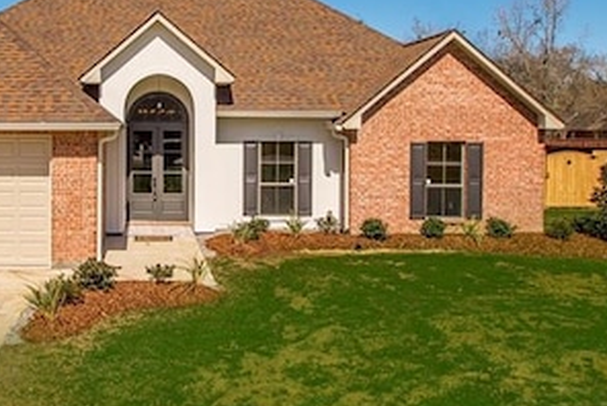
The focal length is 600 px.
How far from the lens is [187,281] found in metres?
10.4

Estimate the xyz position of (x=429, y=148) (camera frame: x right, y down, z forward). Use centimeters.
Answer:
(294, -140, 1567)

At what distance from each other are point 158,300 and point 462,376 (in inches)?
172

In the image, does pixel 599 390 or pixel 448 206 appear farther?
pixel 448 206

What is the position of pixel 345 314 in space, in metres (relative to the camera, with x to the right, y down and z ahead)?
(0.53, 1.61, 9.35)

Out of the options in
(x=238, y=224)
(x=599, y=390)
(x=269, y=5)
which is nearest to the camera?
(x=599, y=390)

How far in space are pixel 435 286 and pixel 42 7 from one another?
44.2 ft

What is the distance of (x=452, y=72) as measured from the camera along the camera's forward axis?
15428 mm

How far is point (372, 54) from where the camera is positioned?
1767 centimetres

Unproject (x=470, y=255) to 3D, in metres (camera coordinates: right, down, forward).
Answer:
(3.43, 1.05, 14.25)

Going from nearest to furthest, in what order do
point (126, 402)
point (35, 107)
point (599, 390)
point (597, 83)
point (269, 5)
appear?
point (126, 402) → point (599, 390) → point (35, 107) → point (269, 5) → point (597, 83)

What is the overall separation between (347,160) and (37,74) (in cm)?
764

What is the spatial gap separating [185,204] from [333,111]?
14.7 ft

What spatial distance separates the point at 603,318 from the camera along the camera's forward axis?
32.7ft

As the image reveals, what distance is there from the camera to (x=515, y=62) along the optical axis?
47987mm

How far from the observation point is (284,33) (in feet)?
58.1

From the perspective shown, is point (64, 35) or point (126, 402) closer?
point (126, 402)

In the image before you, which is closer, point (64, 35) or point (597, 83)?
point (64, 35)

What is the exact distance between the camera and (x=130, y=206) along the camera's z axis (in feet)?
50.5

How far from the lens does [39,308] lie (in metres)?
8.03

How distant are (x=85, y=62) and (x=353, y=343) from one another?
10.6m

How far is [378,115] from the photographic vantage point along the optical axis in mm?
15123

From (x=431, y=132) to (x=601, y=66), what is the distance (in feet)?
157
